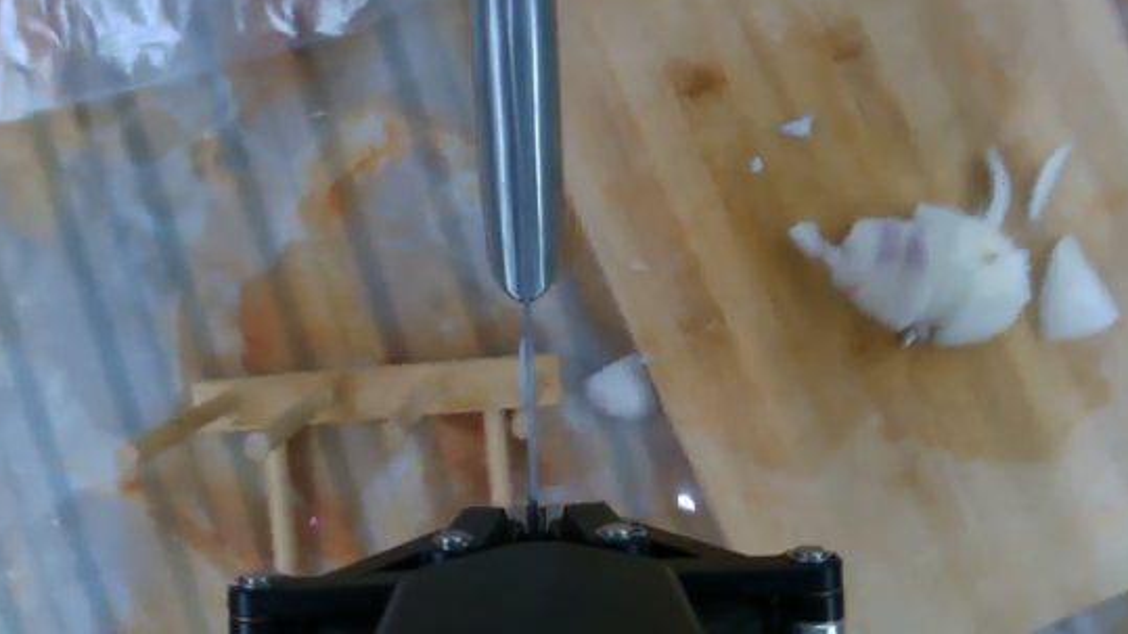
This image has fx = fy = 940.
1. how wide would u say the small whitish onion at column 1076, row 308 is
1.1 inches.
